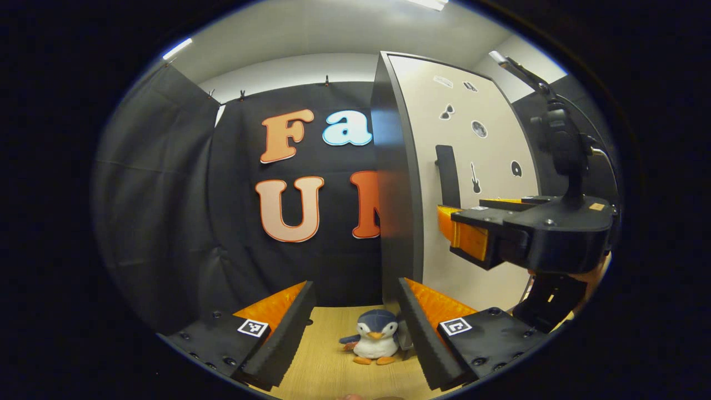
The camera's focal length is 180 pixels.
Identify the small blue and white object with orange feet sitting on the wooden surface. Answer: A plush penguin toy
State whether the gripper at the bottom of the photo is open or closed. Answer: The gripper is open.
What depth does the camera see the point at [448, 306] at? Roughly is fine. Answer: Depth: 3 inches.
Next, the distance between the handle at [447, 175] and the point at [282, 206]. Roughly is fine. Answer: Roughly 26 inches.
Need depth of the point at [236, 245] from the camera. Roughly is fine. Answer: Around 27 inches.
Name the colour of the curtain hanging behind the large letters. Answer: Black
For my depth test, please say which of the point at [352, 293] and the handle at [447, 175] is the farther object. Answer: Probably the point at [352, 293].
